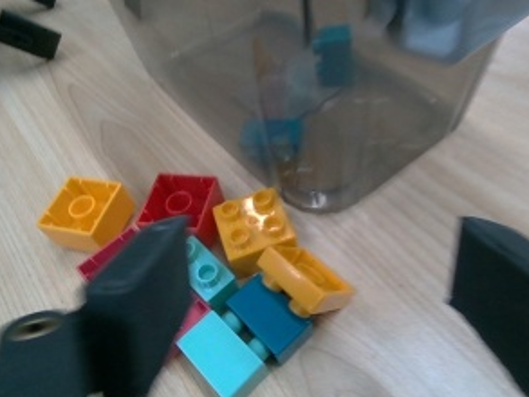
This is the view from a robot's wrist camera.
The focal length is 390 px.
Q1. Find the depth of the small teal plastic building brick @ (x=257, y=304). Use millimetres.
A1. 158

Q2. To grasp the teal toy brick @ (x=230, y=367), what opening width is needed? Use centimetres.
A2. 1.9

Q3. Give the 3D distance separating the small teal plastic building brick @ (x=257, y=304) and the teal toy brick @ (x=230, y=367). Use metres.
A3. 0.026

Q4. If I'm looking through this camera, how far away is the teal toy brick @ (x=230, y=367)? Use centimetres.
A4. 14.6

